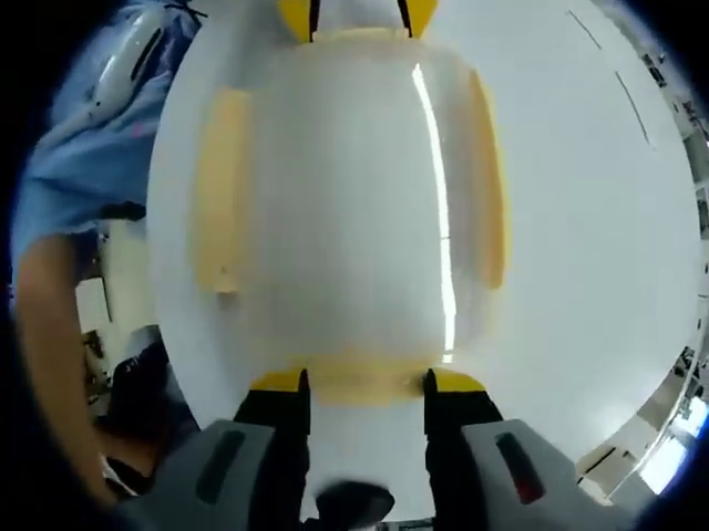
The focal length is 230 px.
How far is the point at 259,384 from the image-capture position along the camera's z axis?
8.0 cm

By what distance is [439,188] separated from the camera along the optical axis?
113mm

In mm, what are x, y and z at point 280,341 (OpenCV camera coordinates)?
(-50, 42, 125)

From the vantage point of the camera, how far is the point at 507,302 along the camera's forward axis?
0.117 meters

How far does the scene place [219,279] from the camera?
12.2 cm

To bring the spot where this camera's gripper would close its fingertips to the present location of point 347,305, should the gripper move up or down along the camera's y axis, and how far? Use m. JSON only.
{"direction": "up", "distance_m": 0.036}

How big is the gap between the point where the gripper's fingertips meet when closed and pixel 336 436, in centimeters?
6.9

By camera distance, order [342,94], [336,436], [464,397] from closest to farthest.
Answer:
[464,397] → [342,94] → [336,436]

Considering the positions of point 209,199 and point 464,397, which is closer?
point 464,397

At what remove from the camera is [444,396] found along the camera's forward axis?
0.078m

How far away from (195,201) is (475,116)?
0.605 ft

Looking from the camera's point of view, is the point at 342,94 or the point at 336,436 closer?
the point at 342,94

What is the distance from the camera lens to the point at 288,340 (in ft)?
0.408

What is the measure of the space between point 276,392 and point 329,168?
108 millimetres

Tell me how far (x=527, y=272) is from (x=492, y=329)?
0.040 m

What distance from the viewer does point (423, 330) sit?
0.121 m

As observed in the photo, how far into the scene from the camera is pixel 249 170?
115 mm

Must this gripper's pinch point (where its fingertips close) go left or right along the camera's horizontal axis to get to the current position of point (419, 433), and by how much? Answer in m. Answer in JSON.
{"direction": "right", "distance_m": 0.024}

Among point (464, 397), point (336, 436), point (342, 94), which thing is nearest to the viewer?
point (464, 397)

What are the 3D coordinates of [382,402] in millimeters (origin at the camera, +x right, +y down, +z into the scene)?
(9, 81, 126)

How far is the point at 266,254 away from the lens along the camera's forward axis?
12.0 cm

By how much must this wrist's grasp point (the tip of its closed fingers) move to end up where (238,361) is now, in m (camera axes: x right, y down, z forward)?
(-0.096, 0.005, 0.000)

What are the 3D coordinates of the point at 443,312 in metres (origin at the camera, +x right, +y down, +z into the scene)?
(0.041, 0.023, 0.119)

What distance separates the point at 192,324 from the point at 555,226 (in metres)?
0.252

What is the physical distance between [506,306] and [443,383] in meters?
0.062

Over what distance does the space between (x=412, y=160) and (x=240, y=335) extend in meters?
0.142
